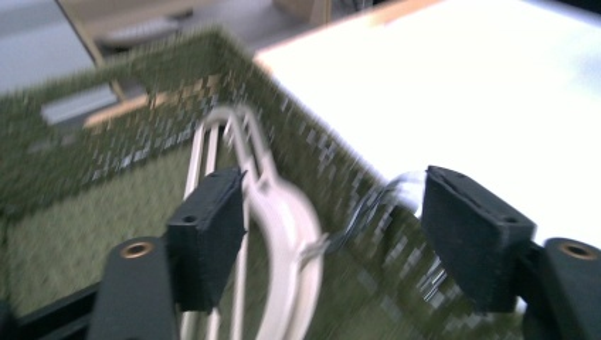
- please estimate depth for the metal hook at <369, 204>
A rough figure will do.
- 19 centimeters
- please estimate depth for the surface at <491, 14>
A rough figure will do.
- 55 centimeters
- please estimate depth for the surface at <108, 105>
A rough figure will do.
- 135 centimeters
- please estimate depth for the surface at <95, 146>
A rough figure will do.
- 30 centimeters
